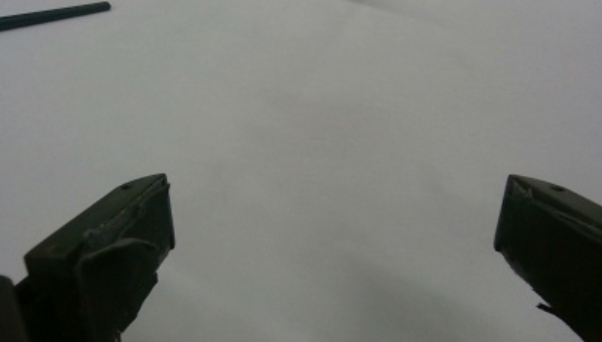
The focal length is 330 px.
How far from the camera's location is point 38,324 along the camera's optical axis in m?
0.054

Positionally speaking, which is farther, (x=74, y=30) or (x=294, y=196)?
(x=74, y=30)

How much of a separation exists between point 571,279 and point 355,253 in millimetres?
90

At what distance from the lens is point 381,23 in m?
0.223

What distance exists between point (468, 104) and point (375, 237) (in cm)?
9.9

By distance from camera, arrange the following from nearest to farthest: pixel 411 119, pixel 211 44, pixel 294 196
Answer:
pixel 294 196 < pixel 411 119 < pixel 211 44

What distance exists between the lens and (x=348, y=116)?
7.32 inches

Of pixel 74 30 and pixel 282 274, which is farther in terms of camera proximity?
pixel 74 30

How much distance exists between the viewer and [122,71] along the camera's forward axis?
8.21 inches

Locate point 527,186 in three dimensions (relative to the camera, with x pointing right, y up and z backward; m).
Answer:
(0.054, -0.004, -0.078)

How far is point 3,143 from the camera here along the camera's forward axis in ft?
0.602

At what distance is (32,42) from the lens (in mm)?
225

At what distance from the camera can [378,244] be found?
151 mm

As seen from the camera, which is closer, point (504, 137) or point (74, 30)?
point (504, 137)

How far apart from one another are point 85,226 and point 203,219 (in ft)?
0.320

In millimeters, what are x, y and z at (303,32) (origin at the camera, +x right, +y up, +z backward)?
(2, 94, -221)

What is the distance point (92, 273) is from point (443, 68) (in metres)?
0.207

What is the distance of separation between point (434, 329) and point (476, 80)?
0.144 m

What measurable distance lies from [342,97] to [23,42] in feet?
0.733

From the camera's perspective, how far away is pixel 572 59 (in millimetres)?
202

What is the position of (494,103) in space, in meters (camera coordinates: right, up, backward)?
(0.112, 0.039, -0.188)

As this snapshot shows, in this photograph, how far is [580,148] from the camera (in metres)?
0.172

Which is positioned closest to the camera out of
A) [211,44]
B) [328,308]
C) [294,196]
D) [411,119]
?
[328,308]
